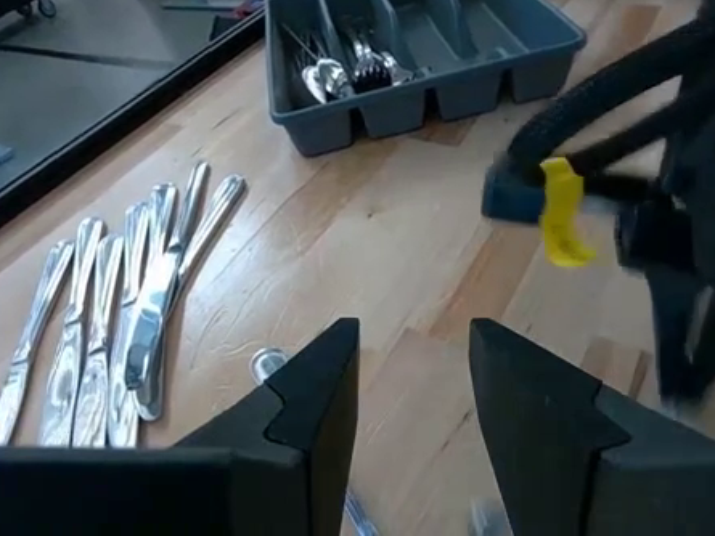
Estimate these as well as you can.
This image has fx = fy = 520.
What move do the gripper fingers need, in their own frame, to reach the tray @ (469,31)?
Answer:
right by 3.2 in, up by 3.3 in, forward by 16.5 in
